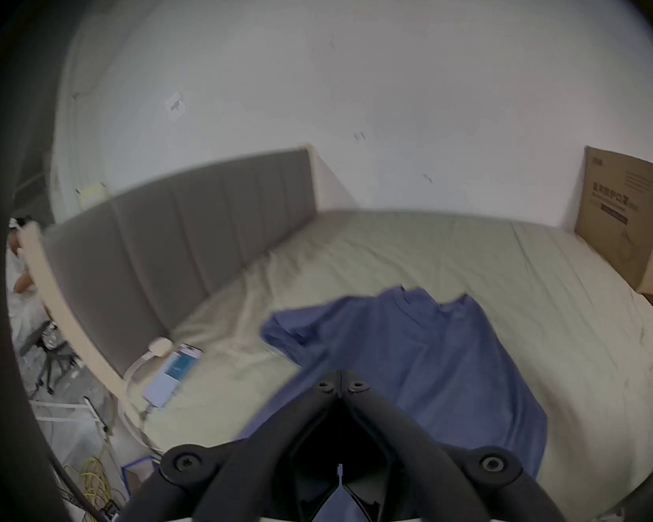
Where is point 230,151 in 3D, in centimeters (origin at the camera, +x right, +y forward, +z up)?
(-61.6, 125.3, 70.6)

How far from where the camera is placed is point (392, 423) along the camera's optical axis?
59mm

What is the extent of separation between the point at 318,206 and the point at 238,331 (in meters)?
0.925

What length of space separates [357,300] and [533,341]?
37.2cm

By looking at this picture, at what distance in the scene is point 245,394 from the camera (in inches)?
11.78

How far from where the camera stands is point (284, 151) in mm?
895

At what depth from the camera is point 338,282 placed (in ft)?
1.813

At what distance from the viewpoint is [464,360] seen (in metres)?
0.287

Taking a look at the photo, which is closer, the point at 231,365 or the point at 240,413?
the point at 240,413

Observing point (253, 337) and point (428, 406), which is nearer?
point (428, 406)

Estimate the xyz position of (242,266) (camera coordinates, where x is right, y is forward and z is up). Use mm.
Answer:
(-271, 689, -15)

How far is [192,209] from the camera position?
1.647 ft

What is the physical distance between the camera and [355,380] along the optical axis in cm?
9.0

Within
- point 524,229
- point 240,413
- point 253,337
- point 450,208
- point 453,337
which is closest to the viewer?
point 240,413

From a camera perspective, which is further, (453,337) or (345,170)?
(345,170)

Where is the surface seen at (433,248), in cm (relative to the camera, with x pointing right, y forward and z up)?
(33.6, 65.5, 4.4)

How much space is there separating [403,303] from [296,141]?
105.6cm

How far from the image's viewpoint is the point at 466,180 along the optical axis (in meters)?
0.894

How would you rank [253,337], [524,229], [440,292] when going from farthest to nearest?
[524,229] → [440,292] → [253,337]

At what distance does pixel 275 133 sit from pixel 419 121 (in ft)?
2.492

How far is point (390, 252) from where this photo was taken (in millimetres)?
660

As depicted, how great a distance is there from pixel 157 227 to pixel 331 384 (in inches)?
20.55

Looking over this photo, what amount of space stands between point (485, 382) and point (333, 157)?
112.5 cm
